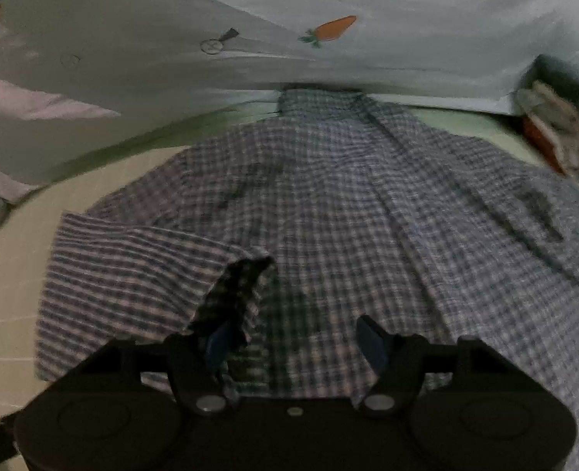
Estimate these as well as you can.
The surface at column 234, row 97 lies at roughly 366 mm from the camera.
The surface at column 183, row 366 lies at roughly 70 mm from the camera.
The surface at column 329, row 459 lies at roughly 39 mm from the camera.
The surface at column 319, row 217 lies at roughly 251 mm from the camera.
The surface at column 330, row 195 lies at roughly 269 mm from the camera.
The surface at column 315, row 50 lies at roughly 312 mm from the camera.
